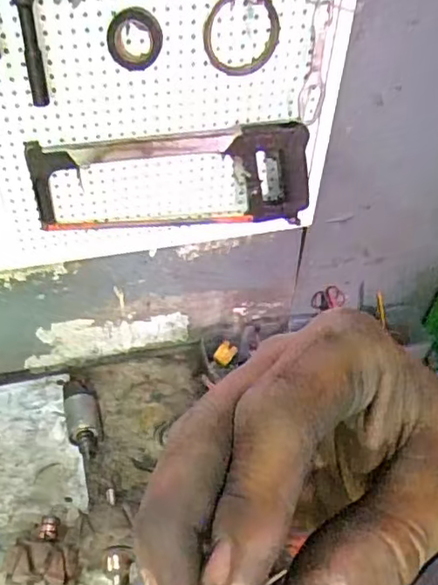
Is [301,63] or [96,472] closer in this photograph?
[301,63]

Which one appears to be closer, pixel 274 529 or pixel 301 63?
pixel 274 529

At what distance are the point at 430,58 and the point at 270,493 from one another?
95.1 cm

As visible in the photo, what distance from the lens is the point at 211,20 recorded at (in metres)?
0.753

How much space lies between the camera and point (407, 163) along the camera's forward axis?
42.25 inches

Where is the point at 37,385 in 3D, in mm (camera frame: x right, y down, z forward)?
(-334, 171, 1045)

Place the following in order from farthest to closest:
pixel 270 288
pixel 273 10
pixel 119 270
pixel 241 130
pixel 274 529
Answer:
1. pixel 270 288
2. pixel 119 270
3. pixel 241 130
4. pixel 273 10
5. pixel 274 529

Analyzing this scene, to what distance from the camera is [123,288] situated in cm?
104.4

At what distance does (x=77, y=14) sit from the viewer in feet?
2.272

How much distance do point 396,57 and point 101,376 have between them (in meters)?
0.693

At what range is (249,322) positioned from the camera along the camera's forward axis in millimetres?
1194

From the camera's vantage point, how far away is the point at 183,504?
0.144 meters

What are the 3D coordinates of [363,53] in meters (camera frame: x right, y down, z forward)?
(0.199, -0.329, 0.876)

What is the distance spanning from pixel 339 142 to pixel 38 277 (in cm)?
52.7

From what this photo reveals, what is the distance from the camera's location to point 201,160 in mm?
855

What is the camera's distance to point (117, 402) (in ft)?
3.408

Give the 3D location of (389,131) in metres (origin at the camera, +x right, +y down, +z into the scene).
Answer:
(0.275, -0.258, 1.012)

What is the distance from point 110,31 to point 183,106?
140 millimetres

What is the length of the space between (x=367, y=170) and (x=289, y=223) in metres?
0.179

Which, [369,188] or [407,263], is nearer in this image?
[369,188]

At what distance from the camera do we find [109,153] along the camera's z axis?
0.806 m

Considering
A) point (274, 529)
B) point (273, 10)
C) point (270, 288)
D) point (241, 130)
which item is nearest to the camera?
point (274, 529)

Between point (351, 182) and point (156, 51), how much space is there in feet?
1.383
